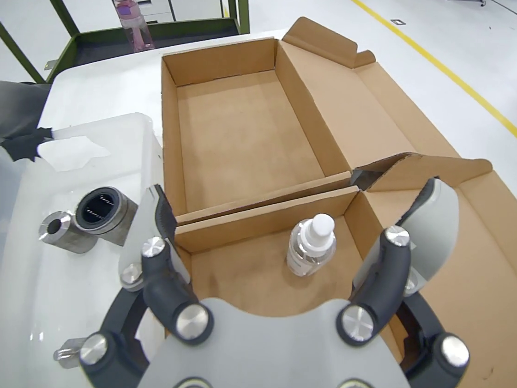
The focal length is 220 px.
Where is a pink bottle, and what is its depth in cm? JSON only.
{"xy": [131, 22], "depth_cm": 66.2}
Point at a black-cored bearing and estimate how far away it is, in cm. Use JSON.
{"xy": [101, 210], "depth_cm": 25.1}
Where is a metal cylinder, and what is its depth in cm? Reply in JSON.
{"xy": [60, 231], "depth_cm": 23.3}
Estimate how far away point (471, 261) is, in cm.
25.5
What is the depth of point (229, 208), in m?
0.237
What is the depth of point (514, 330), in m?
0.218
